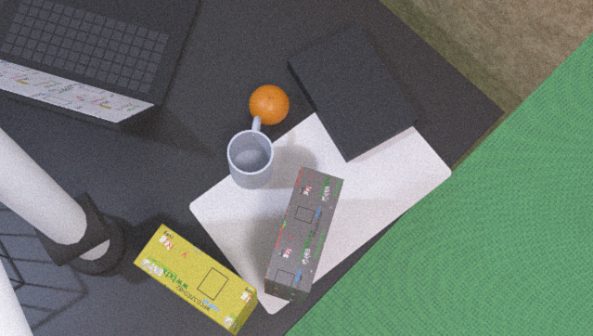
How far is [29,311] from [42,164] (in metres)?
0.236

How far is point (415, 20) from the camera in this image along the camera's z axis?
1.486m

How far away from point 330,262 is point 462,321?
0.855 m

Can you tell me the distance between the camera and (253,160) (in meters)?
1.139

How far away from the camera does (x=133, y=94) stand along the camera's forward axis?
1.152 metres

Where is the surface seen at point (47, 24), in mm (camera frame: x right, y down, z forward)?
(-424, -244, 1177)

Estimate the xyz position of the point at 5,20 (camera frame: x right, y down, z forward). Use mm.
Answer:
(-497, -251, 1177)

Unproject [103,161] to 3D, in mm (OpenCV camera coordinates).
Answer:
(-316, -10, 1131)

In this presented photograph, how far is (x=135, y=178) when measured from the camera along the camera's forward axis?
1.126 meters

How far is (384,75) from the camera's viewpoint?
115.8cm

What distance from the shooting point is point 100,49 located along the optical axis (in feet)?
3.837

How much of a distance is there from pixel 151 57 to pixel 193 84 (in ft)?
0.276

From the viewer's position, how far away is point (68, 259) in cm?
94.2

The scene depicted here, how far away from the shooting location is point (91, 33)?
1177 millimetres

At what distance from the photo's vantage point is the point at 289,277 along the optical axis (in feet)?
2.919
